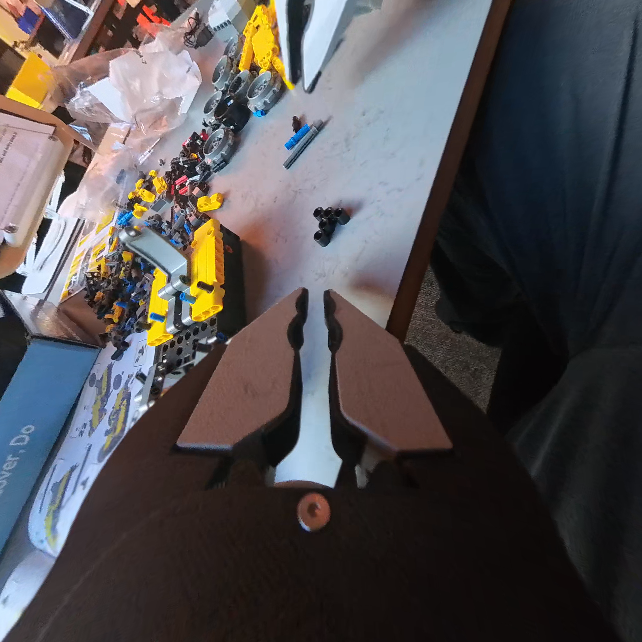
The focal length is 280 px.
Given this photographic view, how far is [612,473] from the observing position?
4.95 inches

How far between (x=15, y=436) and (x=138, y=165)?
375mm

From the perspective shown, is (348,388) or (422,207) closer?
(348,388)

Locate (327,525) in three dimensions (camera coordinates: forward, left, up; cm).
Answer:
(4.9, -0.1, -3.6)

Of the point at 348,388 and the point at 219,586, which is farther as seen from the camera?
the point at 348,388

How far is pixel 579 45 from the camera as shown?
0.177 metres

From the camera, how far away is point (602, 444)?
0.436 ft

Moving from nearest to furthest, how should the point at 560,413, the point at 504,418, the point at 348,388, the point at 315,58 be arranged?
the point at 348,388 < the point at 560,413 < the point at 315,58 < the point at 504,418

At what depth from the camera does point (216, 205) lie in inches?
10.14

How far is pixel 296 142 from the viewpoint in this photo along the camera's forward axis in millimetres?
222

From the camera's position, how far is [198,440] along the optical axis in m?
0.066

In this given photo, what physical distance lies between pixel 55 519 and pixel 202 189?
0.306 meters

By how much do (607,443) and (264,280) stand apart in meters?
0.204

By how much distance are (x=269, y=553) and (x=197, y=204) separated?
0.303m

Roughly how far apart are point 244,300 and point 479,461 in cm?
17.1

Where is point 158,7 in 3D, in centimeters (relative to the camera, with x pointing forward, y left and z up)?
(161.8, 96.5, 186.8)

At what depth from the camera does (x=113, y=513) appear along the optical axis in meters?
0.053

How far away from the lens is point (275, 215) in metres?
0.213

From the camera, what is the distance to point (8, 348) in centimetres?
31.6

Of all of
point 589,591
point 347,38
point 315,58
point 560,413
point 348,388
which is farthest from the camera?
point 347,38

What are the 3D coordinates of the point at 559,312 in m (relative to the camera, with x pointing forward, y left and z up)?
(0.207, -0.175, 0.007)

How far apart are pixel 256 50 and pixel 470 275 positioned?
375 millimetres

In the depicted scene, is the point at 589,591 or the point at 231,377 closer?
the point at 231,377
